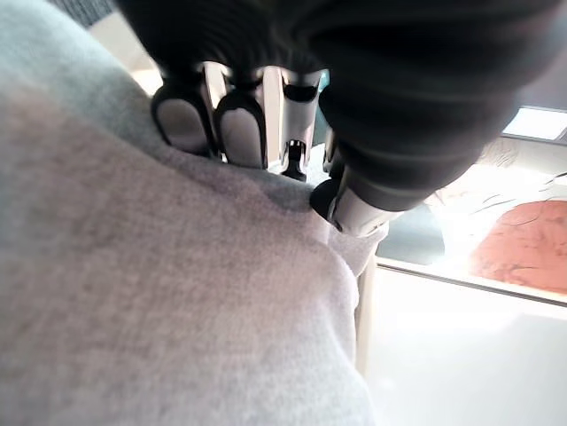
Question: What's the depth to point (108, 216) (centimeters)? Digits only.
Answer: 7.7

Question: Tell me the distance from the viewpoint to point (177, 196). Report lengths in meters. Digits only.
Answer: 0.091

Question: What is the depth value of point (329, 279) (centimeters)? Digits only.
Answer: 12.0

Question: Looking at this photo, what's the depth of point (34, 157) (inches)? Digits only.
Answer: 2.7

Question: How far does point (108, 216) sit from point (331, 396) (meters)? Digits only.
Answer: 0.099

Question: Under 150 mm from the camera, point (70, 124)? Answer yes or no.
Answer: Yes.

